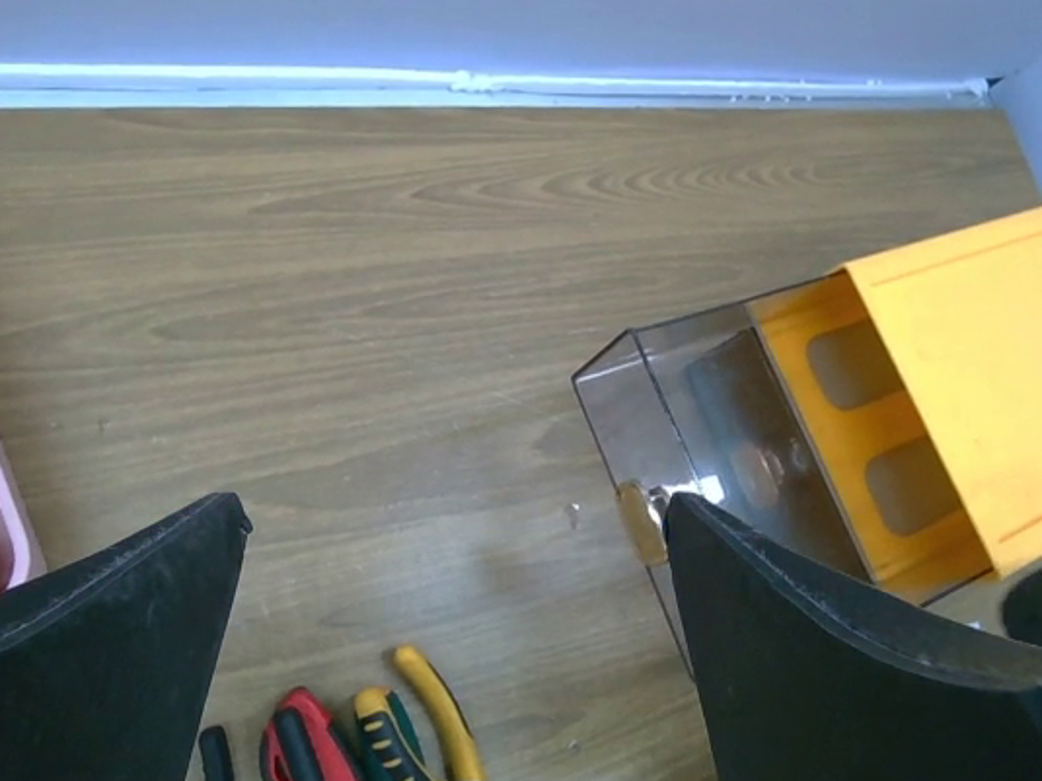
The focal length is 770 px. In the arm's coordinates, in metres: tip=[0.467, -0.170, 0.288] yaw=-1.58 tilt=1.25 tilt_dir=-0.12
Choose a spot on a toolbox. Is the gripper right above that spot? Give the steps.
Toolbox: pixel (887, 413)
Going straight down, the gripper lands at: (304, 624)
Gap right in the image ≈ 0.309 m
Gap up in the image ≈ 0.118 m
Image right, in the arm's axes = (cos(yaw), sin(yaw)) = (cos(-1.58), sin(-1.58)) = (-0.009, -1.000)
Image up, in the arm's axes = (-sin(yaw), cos(yaw)) = (1.000, -0.009)
Move = gap right × image right + gap up × image up = 0.309 × (-0.009, -1.000) + 0.118 × (1.000, -0.009) = (0.115, -0.310) m
Target = tip + move = (0.467, -0.170) + (0.115, -0.310) = (0.582, -0.480) m
Distance to move = √(0.115² + (-0.310)²) = 0.331 m
Lined up (within 0.02 m)? 0.331 ≥ 0.02, so no
